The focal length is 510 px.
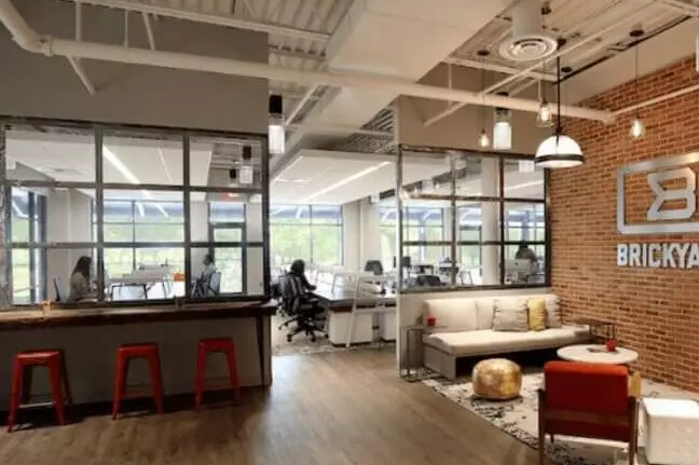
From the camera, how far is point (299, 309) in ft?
27.9

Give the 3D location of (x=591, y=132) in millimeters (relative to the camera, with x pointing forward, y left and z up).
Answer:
(6244, -3120, 1289)

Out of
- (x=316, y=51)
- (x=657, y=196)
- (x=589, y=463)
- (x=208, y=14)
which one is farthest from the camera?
(x=316, y=51)

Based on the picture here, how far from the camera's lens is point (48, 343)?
5.36 meters

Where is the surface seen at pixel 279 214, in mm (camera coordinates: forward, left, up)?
(18309, 2289, 602)

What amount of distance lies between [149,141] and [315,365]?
3546 millimetres

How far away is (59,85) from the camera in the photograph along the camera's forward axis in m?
5.41

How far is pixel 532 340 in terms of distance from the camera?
18.8ft

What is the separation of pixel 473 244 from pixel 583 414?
4.22m

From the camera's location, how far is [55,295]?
6037 mm

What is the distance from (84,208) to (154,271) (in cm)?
248

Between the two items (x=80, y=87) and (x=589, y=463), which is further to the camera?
(x=80, y=87)

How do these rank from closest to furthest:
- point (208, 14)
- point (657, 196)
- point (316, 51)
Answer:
point (208, 14) < point (657, 196) < point (316, 51)

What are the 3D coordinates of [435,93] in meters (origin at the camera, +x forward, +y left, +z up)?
(4.86, -0.84, 1.32)

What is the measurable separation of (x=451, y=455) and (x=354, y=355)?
3667 mm

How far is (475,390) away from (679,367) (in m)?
2.20

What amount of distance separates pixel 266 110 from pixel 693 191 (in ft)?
14.9

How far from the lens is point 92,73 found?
216 inches

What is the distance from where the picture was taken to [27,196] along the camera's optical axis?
8505 mm

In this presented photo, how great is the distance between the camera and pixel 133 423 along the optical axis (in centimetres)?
475

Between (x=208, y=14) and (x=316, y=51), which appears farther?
(x=316, y=51)

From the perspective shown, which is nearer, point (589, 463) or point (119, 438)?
point (589, 463)

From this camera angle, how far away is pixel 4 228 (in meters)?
5.41
